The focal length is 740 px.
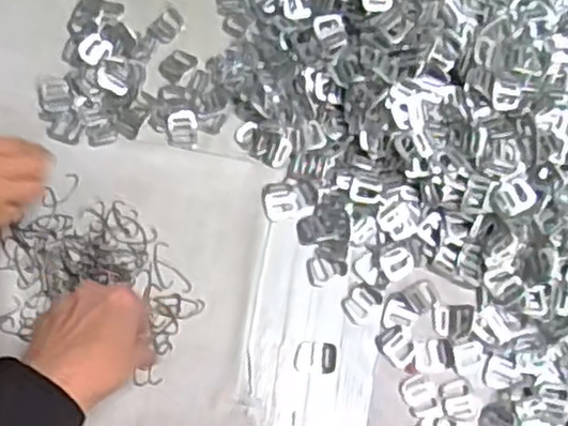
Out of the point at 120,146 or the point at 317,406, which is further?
the point at 120,146

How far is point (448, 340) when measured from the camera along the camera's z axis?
2.068 ft

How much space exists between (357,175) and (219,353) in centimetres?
20.1

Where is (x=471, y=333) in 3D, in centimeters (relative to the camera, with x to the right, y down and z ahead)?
(15.6, 10.2, 63.3)

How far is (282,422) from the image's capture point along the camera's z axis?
0.590 meters

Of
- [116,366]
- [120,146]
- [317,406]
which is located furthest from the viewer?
[120,146]

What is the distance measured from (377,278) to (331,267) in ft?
0.133

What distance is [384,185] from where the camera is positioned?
668 mm

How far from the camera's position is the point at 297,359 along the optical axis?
61.0cm

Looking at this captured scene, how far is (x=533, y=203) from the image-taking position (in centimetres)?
65.1

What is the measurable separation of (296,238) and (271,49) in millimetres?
185

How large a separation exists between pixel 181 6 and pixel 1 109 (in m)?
0.198

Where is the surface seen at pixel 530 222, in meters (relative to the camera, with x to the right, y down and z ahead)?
(0.206, 0.009, 0.650)

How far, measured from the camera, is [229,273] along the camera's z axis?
2.065ft

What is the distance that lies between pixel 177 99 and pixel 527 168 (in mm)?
314

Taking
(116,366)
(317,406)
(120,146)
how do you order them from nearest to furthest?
(116,366), (317,406), (120,146)

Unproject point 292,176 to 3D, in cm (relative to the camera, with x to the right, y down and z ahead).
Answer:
(0.7, -3.2, 67.1)

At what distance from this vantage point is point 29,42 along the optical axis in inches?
27.56

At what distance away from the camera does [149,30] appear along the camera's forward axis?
715 millimetres

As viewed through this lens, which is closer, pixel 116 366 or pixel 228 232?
pixel 116 366

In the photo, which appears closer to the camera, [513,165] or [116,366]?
[116,366]

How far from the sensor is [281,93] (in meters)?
0.690

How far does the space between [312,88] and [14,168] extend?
278 millimetres
